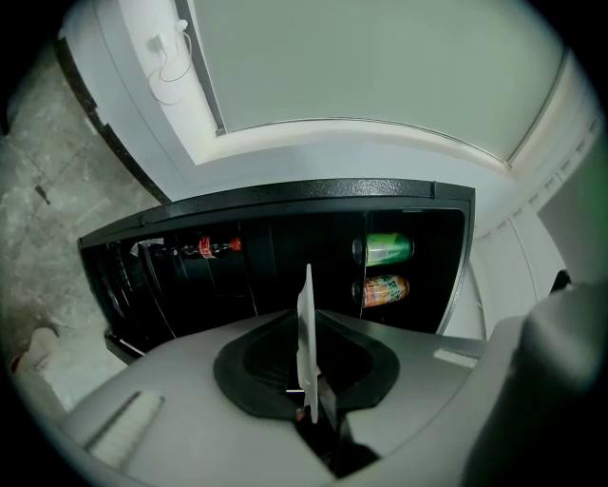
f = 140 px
What's the camera depth reading for the cola bottle at column 215, row 247? Use millimetres. No need to be exact. Just the number. Answer: 294
Which is the more faraway one, point column 253, row 118 or point column 419, row 207? Answer: point column 253, row 118
How far off is point column 253, row 207 from whoever took this picture? Use millimetres. No need to be exact. Just the number. Answer: 135
I'd like the distance from the camera to point column 313, row 146. Use millimetres. No need to be exact. Just the number. Answer: 451
From the camera, how far is point column 250, row 242? Use millimetres. No need to be exact. Just the number. Answer: 448
